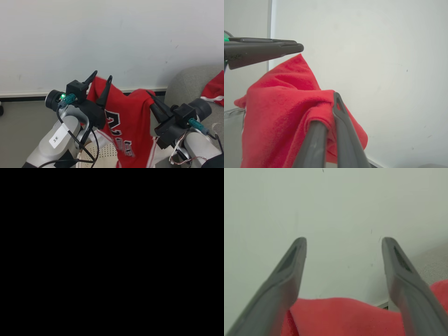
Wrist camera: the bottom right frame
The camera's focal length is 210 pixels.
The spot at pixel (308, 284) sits 65.1 centimetres from the camera.
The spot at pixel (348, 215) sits 62.3 centimetres from the camera.
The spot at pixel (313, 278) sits 65.2 centimetres from the camera.
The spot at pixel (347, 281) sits 71.9 centimetres from the camera.
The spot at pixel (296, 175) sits 51.2 centimetres from the camera.
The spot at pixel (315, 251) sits 62.0 centimetres from the camera.
